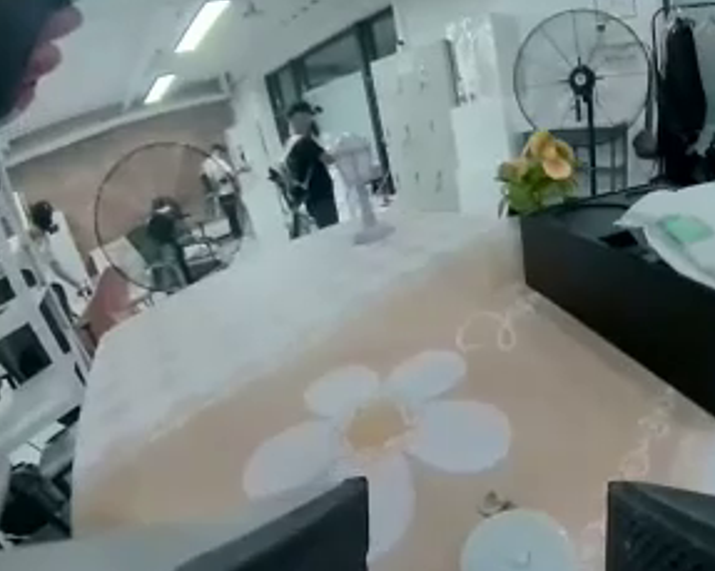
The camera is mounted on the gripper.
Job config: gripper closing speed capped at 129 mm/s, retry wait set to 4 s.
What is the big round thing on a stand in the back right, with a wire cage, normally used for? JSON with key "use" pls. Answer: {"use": "blowing air to cool the room"}
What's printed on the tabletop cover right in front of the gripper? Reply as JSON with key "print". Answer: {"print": "large white flower"}
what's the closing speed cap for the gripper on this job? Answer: The gripper closing speed is capped at 129 mm/s.
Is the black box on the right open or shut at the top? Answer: open at the top
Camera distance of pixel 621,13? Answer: ~189.1 centimeters.
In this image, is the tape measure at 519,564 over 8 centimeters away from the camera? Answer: Yes.
